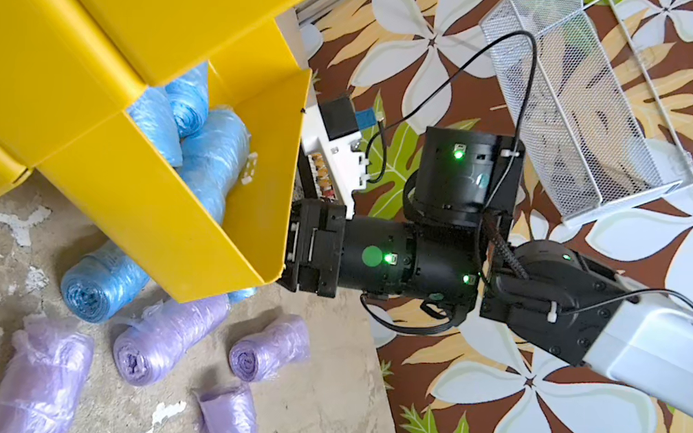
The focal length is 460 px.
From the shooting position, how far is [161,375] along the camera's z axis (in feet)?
0.901

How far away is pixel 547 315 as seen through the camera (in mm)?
333

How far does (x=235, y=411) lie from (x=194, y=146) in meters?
0.188

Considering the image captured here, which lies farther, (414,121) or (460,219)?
(414,121)

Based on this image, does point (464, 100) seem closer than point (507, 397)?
No

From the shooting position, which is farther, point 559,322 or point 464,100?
point 464,100

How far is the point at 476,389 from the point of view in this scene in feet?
2.410

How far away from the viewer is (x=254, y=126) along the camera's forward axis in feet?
1.061

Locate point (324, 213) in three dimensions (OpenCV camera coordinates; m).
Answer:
(-0.019, -0.001, 0.341)

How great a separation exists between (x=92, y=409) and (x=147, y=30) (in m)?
0.218

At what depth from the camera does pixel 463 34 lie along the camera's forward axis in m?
0.793

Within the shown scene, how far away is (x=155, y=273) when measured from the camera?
0.725ft

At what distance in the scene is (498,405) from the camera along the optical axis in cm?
72.2

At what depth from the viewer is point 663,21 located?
2.290 ft

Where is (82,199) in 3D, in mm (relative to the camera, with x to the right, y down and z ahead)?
(-117, -7, 188)

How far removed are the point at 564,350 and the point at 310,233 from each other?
0.186m

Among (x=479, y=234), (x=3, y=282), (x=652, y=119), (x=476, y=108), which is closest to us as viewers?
(x=3, y=282)

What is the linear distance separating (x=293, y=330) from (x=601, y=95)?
20.94 inches

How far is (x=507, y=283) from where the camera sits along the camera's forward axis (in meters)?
0.340

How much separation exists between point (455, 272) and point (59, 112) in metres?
0.287

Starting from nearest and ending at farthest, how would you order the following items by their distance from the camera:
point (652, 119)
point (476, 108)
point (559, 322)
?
point (559, 322)
point (652, 119)
point (476, 108)

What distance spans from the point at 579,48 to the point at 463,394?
48.9 cm

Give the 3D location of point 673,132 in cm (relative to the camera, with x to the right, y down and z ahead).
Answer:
(39.5, -9.2, 67.9)
